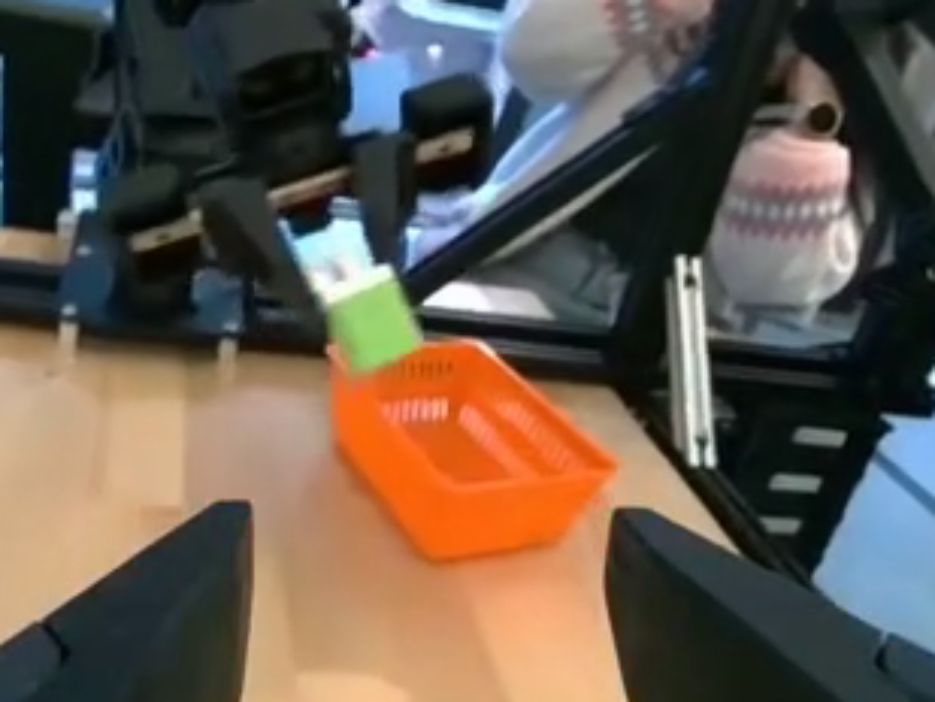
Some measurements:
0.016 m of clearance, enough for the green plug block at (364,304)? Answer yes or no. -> no
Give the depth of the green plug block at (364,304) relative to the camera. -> The estimated depth of the green plug block at (364,304) from the camera is 0.40 m.
